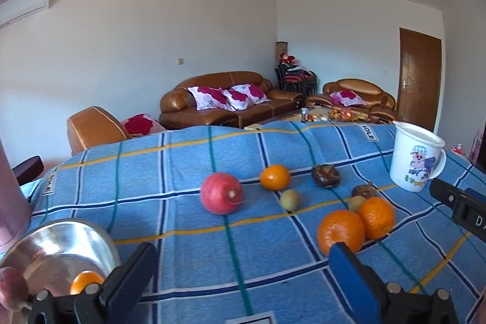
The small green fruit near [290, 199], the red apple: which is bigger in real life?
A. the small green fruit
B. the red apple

B

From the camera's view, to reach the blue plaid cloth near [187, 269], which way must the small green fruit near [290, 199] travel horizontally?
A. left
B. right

A

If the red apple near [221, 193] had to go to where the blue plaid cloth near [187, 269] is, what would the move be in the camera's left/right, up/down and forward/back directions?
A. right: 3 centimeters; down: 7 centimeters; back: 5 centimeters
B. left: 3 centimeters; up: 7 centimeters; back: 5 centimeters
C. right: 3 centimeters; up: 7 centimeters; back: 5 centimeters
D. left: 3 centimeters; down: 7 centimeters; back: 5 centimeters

D

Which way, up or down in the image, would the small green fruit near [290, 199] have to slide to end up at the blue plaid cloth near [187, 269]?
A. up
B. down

B

